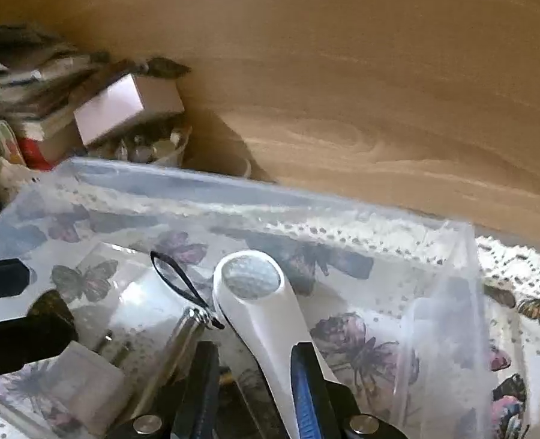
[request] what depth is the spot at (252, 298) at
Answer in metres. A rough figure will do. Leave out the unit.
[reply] 0.18
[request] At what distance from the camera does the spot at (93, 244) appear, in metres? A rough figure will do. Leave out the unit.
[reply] 0.27
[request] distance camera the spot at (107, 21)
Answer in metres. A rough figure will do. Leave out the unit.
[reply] 0.30
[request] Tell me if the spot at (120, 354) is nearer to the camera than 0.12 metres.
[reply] No
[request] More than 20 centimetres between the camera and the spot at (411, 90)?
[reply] Yes
